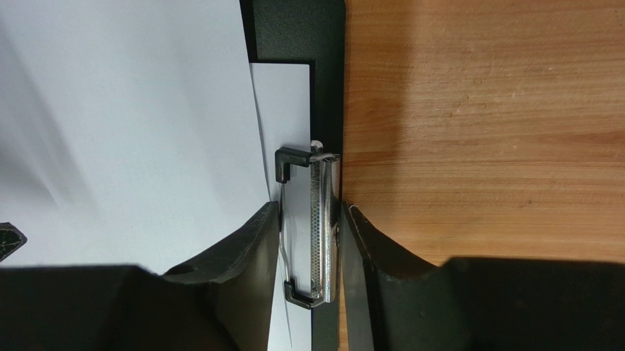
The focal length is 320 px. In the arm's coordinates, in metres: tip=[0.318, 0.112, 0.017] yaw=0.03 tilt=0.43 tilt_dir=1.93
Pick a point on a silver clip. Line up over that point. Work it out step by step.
Silver clip: at (322, 190)
Going straight down, the gripper lands at: (307, 209)
Error right in the image: about 0.008 m
Error up in the image: about 0.012 m
Image right, in the arm's axes = (cos(yaw), sin(yaw)) = (cos(0.03), sin(0.03)) = (1.000, 0.030)
Image up, in the arm's axes = (-sin(yaw), cos(yaw)) = (-0.030, 1.000)
Move = error right * image right + error up * image up = 0.008 * (1.000, 0.030) + 0.012 * (-0.030, 1.000) = (0.008, 0.012) m
New position = tip + move = (0.318, 0.112) + (0.008, 0.012) = (0.326, 0.124) m
Length of the move = sqrt(0.008^2 + 0.012^2) = 0.014 m
Lined up before moving (within 0.02 m)? 0.014 < 0.02, so yes
